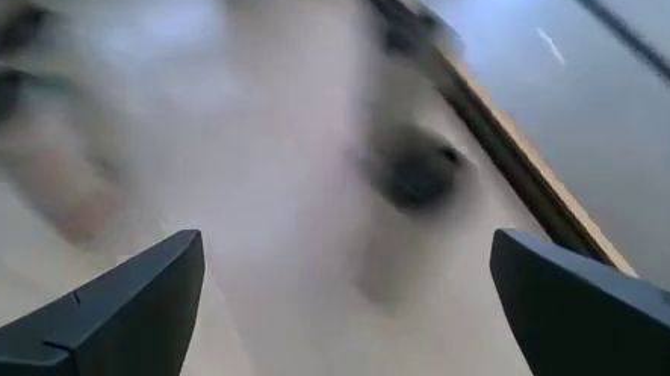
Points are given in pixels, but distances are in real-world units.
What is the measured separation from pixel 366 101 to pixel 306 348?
0.821ft

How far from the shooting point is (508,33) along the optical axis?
6.010 ft

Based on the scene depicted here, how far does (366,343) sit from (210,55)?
338 millimetres

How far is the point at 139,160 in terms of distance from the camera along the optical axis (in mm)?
453

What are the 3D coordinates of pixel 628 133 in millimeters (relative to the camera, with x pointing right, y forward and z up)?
(946, 1624, 178)

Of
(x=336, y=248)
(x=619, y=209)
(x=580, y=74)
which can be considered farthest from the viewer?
(x=580, y=74)

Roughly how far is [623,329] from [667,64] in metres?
2.111

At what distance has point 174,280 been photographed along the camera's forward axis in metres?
0.087

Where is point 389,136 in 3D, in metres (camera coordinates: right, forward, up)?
(0.043, 0.397, 0.042)

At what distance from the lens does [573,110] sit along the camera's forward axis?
1665mm

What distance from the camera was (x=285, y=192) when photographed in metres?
0.448

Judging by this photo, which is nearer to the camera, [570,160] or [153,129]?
[153,129]

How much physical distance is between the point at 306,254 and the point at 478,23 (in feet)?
5.527

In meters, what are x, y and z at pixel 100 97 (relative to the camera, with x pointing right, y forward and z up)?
(-0.242, 0.487, 0.093)

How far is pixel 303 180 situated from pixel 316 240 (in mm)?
61

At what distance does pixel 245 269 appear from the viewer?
411mm

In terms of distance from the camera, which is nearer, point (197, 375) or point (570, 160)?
point (197, 375)

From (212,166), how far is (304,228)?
0.107 metres

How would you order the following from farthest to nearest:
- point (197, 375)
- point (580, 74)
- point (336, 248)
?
1. point (580, 74)
2. point (336, 248)
3. point (197, 375)

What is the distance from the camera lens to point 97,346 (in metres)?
0.062

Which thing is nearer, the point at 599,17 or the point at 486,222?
the point at 486,222

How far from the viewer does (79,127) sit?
0.466 meters

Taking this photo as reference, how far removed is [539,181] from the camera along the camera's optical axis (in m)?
0.457
